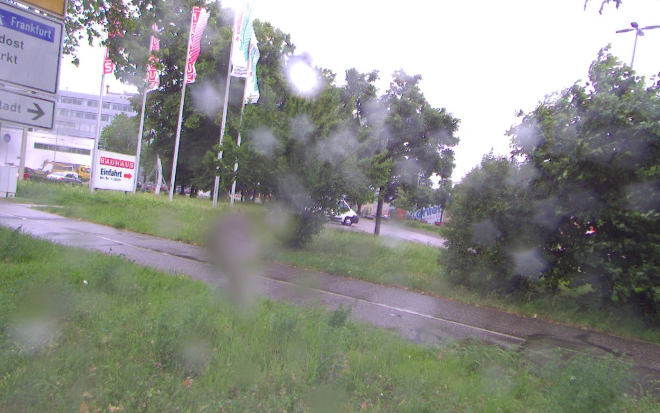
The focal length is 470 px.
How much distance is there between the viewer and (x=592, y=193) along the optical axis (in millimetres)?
9105

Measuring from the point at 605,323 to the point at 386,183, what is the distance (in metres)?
7.24

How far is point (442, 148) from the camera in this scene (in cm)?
2120

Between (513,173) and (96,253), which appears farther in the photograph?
(513,173)

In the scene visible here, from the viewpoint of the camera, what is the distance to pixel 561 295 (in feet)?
31.6

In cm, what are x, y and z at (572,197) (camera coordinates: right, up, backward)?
(467, 16, -902)

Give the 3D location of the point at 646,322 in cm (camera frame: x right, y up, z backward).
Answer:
(610, -216, -895)

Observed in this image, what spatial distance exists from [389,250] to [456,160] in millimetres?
9029

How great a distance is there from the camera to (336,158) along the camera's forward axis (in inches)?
538

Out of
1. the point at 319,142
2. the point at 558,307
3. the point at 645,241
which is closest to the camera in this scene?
the point at 645,241

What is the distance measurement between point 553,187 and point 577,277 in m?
1.91

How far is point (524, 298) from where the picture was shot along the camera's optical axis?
9.21 m

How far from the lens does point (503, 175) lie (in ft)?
32.8

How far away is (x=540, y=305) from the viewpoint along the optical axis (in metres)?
8.77

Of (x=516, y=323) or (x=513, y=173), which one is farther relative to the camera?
(x=513, y=173)

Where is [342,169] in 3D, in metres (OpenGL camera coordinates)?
(0.34, 0.95, -12.63)

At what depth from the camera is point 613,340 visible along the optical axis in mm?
7180

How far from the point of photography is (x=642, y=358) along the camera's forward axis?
633cm

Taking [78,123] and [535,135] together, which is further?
[535,135]

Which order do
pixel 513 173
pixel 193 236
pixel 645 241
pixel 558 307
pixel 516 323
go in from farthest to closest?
pixel 193 236 > pixel 513 173 > pixel 558 307 > pixel 645 241 > pixel 516 323

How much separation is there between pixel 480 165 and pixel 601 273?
355 cm

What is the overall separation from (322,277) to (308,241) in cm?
362

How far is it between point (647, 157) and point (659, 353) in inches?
127
